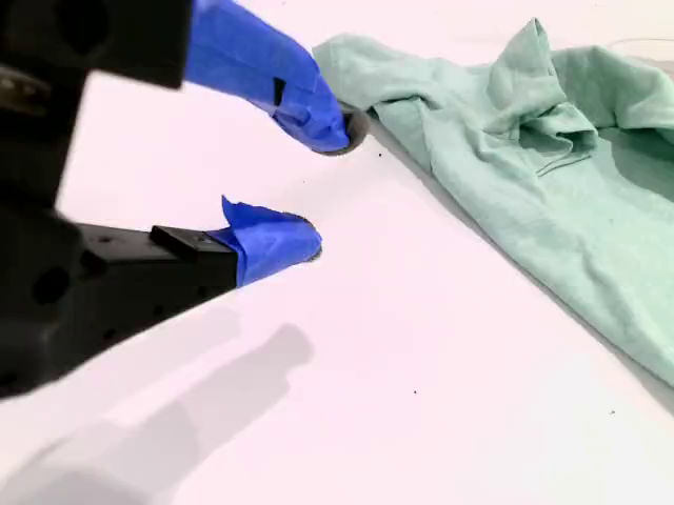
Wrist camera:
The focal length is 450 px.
**Question:** Identify the one closer to the camera: point (401, 401) or point (383, 196).
**Answer:** Point (401, 401).

**Question:** Give me the depth of point (209, 145). (Unit: cm)
**Answer:** Approximately 24.5 centimeters.

**Question:** So how far away from us is point (186, 389) in this picture? (Unit: cm)
**Answer:** Approximately 14.1 centimeters.

**Question:** How far back from the lens is point (252, 370)? (Unit: cm)
**Answer:** Approximately 14.5 centimeters.

